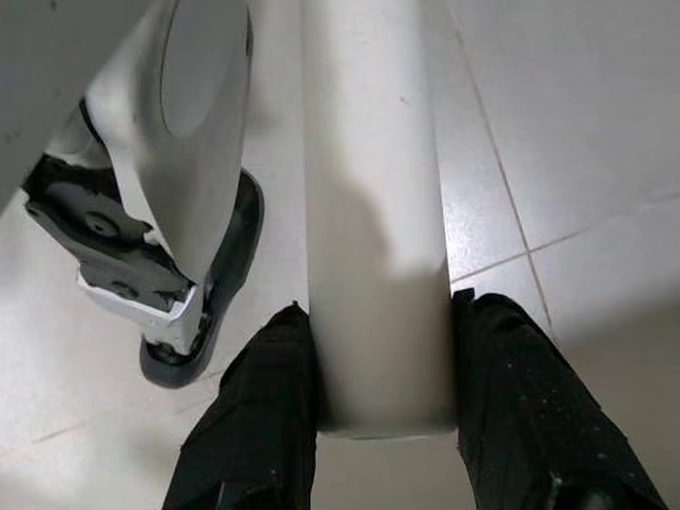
What distance separates pixel (29, 454) from the camera? Reply in plain English.

57.9 cm or so.

Let me know the depth of pixel (505, 79). Reply in plain English.

It's about 54.7 cm away.

Answer this for the image: pixel (439, 256) closer to the camera than pixel (562, 254)?

Yes

Estimate, in the real 3D scene, the distance from pixel (521, 218) to pixel (505, 79). Reply in plain English.

roughly 14.2 cm

If I'm looking through this camera, how far away is pixel (464, 418)? Reply in plain English.

It's 8.7 cm away.

What's the range from the camera to pixel (608, 21)? Reply in plain English.

Close to 54.1 cm.

